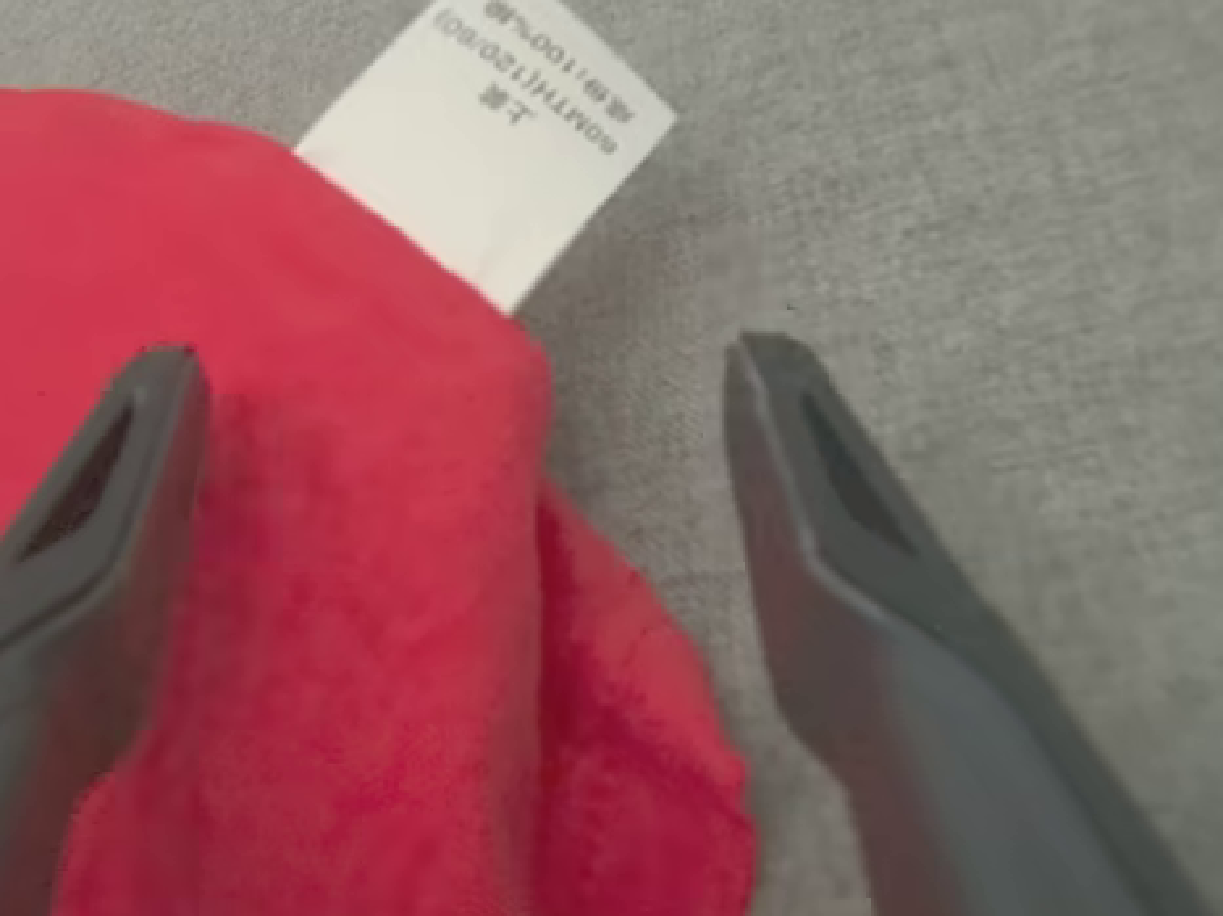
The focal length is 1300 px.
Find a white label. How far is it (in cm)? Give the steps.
Location: (492, 127)
Opposite edges: (392, 44), (589, 218)
Apparent size = sqrt((589 - 392)^2 + (218 - 44)^2) = 263 px
Physical size ≈ 2.5 cm
Depth = focal length * physical size / apparent size = 1300 * 2.5 / 263 = 12.4 cm
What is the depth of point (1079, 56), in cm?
12.4
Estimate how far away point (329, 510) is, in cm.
10.8
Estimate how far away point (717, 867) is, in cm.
9.5
